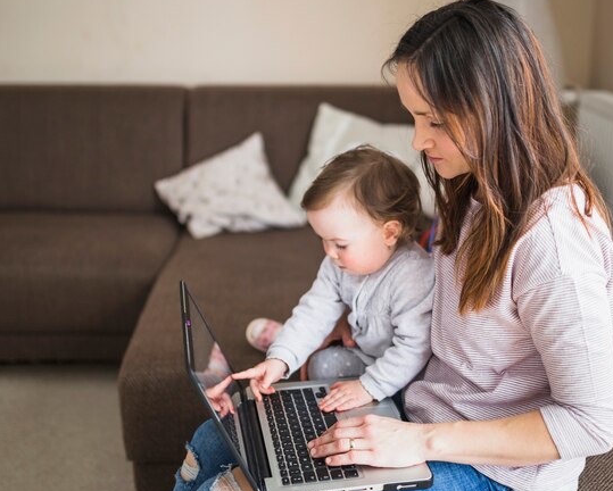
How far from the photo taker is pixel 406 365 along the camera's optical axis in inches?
57.5

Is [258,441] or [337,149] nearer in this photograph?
[258,441]

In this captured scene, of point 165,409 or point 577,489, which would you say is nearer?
point 577,489

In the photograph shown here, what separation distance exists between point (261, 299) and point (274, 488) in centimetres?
110

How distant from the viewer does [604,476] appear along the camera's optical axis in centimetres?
145

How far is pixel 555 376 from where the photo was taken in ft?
3.75

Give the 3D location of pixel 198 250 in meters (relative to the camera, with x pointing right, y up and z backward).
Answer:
(-0.34, -0.02, -2.76)

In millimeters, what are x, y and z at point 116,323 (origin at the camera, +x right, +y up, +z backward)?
(-585, -240, -2677)

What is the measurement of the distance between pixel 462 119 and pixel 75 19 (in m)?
2.59

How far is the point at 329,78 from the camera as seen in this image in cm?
346

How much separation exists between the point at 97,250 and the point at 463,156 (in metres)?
1.74

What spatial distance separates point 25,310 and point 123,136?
79cm

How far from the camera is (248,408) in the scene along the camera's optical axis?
150cm

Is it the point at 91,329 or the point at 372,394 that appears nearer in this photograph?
the point at 372,394

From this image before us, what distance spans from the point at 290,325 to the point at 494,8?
72 cm

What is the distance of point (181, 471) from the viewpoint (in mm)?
1504

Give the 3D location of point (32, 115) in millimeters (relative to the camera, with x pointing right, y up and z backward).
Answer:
(-992, 471, -3148)

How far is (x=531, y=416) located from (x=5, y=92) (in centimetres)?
257

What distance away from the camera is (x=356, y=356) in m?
1.67

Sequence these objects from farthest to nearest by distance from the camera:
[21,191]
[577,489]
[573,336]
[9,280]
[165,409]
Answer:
[21,191] > [9,280] > [165,409] > [577,489] > [573,336]

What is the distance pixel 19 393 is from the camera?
8.73ft

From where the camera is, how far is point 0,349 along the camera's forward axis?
107 inches

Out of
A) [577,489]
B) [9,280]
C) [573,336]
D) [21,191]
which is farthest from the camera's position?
[21,191]
